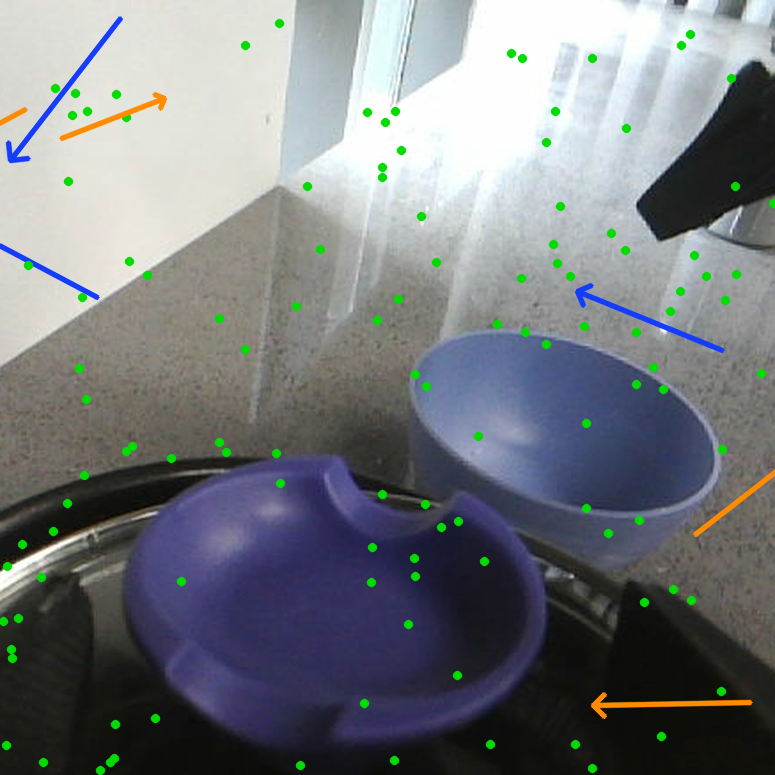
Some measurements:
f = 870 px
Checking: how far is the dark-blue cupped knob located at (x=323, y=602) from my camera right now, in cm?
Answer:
About 13.4cm.
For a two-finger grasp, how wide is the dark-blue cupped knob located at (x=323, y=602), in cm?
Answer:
About 6.0cm.
